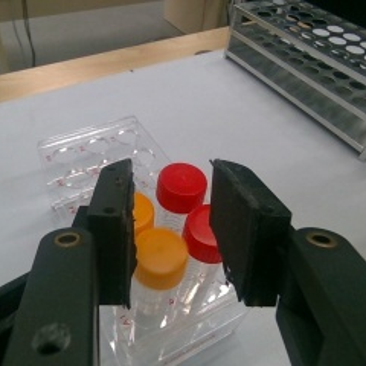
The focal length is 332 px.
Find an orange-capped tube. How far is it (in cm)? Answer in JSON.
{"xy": [160, 256], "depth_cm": 12.3}
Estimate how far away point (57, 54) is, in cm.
188.4
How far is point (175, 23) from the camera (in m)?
2.190
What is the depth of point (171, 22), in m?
2.243
